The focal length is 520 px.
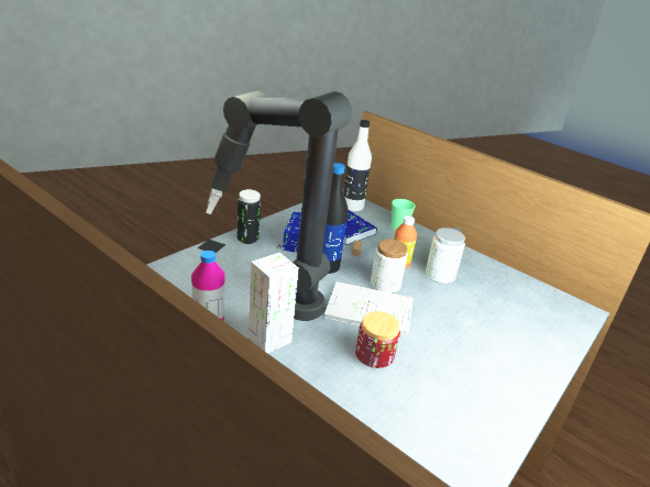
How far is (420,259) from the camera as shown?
1.521 metres

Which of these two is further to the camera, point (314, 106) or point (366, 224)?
point (366, 224)

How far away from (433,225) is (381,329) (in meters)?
0.784

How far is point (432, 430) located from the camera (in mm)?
994

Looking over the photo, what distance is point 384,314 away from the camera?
1.132 meters

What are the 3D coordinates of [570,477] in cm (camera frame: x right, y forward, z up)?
(88.6, 183.5, -84.7)

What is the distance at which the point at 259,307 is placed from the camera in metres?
1.094

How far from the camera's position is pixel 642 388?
225.5 centimetres

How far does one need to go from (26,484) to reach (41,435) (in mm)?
379

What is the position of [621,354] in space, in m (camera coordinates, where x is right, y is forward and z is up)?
(1.449, 2.444, -0.544)

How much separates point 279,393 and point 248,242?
1.059 metres

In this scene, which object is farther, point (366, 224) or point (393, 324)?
point (366, 224)

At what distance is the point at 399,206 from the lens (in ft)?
5.480

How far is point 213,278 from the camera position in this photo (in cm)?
112.6

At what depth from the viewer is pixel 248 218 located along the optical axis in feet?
4.764

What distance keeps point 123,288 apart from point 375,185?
1393mm
